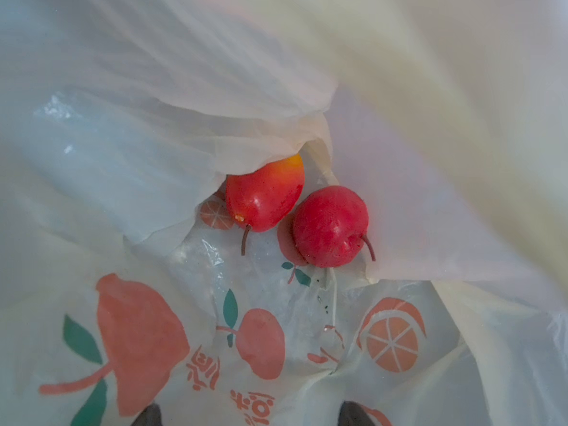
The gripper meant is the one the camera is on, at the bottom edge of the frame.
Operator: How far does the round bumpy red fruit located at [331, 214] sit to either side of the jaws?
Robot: 7.0 centimeters to the right.
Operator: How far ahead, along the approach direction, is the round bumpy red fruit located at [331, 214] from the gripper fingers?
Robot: Approximately 19.4 centimeters.
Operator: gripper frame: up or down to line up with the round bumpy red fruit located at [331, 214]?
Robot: Down.
